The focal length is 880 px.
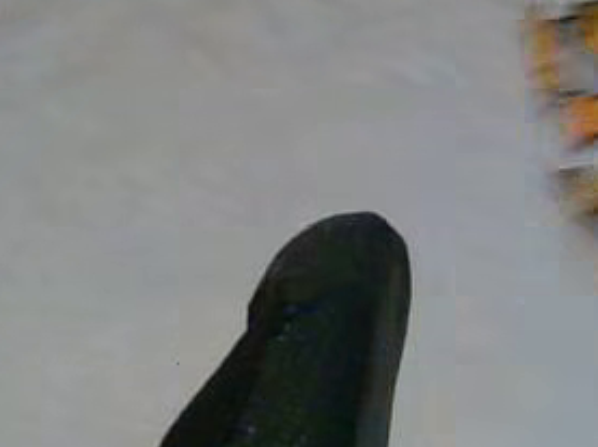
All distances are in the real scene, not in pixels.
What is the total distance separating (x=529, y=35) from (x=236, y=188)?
0.246 m

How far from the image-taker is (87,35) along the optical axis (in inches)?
35.89

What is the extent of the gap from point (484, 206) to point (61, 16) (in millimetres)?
630

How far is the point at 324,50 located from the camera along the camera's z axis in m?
0.736

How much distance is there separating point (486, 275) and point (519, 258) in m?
0.020

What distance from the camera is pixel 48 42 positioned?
0.920 m

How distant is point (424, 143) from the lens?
0.569 metres

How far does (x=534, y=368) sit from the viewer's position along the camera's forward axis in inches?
15.29

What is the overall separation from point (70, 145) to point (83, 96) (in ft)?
0.290

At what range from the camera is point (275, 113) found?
666 mm

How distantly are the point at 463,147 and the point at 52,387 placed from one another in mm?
266

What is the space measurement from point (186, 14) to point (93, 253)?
38.4 centimetres

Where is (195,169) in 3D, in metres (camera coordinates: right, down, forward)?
(-0.067, -0.036, 0.628)

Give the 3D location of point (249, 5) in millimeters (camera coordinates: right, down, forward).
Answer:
(-45, -206, 870)

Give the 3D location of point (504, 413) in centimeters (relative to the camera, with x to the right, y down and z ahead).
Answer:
(8.7, 8.1, 37.4)

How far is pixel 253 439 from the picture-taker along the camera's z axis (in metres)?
0.067

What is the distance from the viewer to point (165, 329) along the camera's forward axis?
1.620ft

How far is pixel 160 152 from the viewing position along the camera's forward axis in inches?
26.15
